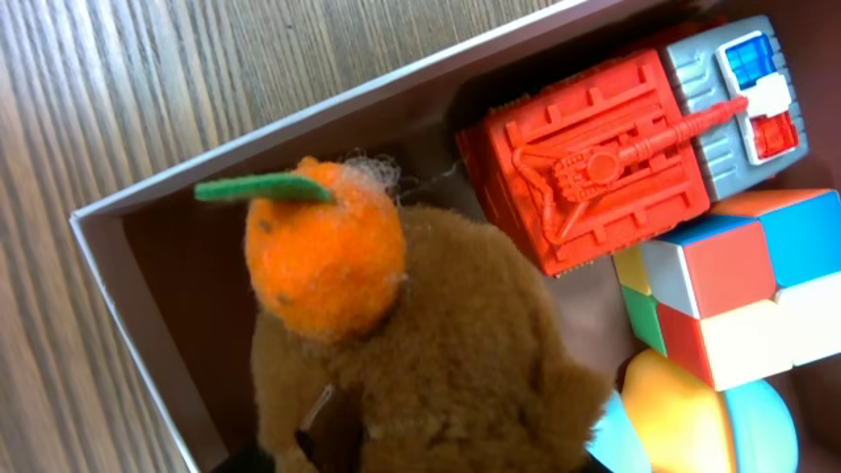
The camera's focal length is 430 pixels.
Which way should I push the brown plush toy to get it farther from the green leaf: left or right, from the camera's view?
Right
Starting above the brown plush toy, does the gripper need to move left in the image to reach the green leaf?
Yes
